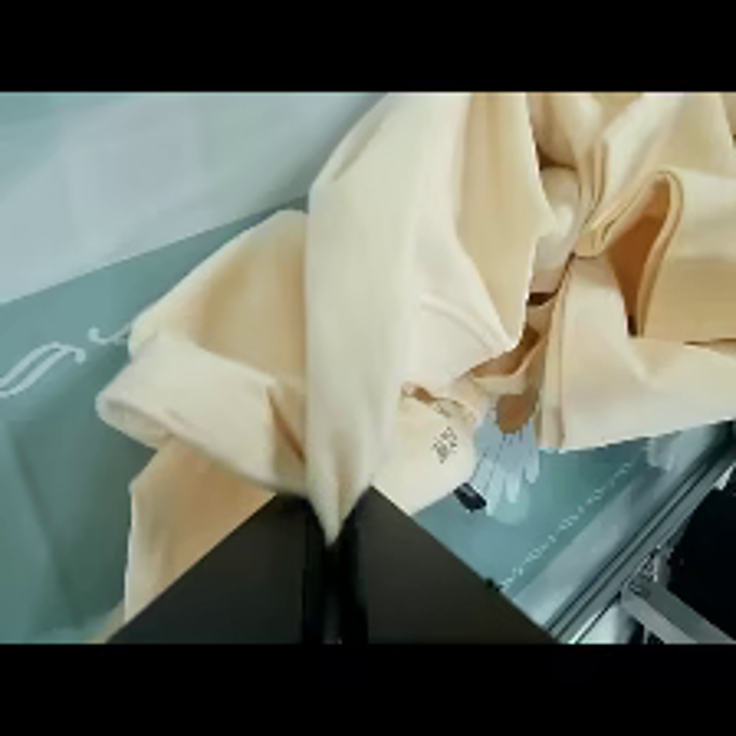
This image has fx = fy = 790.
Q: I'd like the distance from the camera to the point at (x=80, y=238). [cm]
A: 20.0 centimeters
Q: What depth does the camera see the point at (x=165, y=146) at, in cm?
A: 21.0 centimeters
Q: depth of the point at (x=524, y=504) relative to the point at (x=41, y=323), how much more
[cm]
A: 21.8 centimeters
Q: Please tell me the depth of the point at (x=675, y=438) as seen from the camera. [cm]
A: 55.7 centimeters
